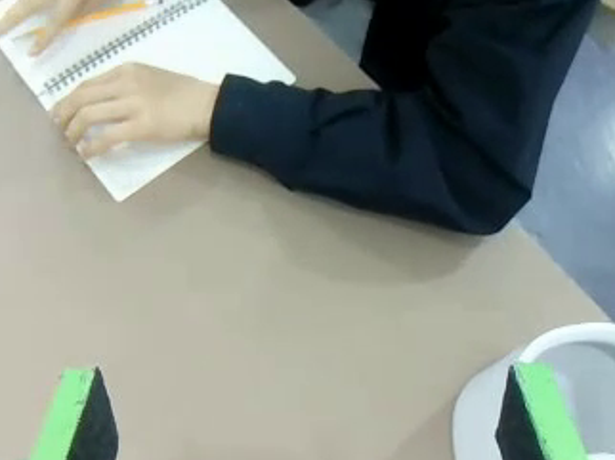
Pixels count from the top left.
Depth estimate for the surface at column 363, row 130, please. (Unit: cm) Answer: About 57.6 centimeters.
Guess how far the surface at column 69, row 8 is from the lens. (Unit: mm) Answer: Approximately 627 millimeters.
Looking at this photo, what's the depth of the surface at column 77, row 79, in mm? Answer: Its depth is about 673 millimeters.
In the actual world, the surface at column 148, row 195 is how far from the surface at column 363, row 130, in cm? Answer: The distance is about 20.5 centimeters.
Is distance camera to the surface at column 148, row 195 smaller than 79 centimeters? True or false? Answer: true
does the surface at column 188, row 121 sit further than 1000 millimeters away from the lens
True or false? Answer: false
